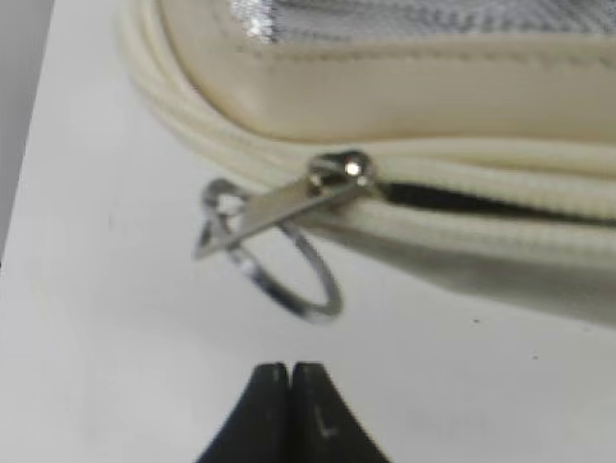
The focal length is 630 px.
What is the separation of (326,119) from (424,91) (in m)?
0.016

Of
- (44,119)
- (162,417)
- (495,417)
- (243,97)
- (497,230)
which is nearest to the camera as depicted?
(497,230)

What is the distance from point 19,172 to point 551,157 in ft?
1.317

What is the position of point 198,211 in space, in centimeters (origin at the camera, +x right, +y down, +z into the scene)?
(-5.1, -0.9, 29.0)

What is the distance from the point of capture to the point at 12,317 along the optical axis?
365 mm

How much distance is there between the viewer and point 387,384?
0.748ft

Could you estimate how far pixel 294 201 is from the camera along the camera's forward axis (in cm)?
8.6

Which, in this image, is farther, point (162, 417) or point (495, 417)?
point (162, 417)

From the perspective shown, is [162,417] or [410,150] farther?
[162,417]

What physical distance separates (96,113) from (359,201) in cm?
29.1

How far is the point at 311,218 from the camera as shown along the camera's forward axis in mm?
88

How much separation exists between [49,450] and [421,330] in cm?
22.3

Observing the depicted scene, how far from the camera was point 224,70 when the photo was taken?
102 mm

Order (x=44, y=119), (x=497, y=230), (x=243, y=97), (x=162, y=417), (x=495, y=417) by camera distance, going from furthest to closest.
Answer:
(x=44, y=119) → (x=162, y=417) → (x=495, y=417) → (x=243, y=97) → (x=497, y=230)

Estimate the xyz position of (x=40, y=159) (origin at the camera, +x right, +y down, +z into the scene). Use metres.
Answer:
(-0.159, -0.043, 0.368)

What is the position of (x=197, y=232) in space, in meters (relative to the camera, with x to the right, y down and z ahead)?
(-0.051, 0.000, 0.289)

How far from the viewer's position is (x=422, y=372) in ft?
0.727

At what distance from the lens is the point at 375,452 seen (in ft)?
0.283

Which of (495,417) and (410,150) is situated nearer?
(410,150)

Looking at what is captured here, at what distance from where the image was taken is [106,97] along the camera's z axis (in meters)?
0.338

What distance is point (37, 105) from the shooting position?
37.6 centimetres

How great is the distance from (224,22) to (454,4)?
0.038m

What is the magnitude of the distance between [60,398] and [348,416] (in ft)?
0.914
